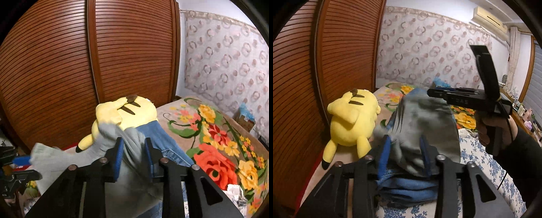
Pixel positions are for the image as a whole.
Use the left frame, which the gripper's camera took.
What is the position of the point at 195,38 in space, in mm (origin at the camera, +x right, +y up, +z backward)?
(996, 1233, -1125)

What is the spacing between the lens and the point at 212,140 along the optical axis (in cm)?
56.1

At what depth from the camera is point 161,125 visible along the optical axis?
0.671 metres

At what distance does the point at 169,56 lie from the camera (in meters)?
0.772

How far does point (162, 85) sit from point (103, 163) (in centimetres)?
93.8

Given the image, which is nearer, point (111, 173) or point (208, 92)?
point (111, 173)

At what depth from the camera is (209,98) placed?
1389 millimetres

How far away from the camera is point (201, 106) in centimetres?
85.5

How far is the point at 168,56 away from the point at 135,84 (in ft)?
1.310

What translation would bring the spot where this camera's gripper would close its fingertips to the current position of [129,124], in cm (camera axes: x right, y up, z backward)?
(-1.7, -0.2, -36.8)

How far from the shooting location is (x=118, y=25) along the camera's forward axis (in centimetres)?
44.4

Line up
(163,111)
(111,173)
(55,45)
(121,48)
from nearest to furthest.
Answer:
(111,173) → (55,45) → (121,48) → (163,111)

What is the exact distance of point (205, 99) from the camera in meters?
1.469

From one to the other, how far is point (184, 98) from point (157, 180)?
1.062 meters

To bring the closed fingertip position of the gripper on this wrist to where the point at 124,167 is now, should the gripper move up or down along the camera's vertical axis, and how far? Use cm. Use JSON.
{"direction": "down", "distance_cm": 3.2}

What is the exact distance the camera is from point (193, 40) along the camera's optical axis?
1.182 metres

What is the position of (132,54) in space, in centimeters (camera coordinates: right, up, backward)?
(0.0, 39.6, -60.6)

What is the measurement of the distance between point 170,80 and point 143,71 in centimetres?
35.3

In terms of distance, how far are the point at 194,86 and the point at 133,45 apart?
1465 mm

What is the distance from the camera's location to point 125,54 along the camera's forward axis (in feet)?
1.909

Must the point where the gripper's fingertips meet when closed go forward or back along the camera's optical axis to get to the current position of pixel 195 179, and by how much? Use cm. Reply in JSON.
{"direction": "back", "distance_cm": 7.5}

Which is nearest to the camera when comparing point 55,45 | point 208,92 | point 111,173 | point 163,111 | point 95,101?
point 111,173

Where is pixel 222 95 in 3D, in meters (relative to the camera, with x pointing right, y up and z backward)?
(1.351, 0.312, -1.143)

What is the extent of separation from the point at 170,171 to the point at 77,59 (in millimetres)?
604

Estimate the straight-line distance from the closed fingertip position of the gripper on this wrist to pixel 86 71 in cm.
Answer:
54.6

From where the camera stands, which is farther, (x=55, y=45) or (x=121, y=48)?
(x=121, y=48)

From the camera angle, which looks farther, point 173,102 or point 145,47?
point 173,102
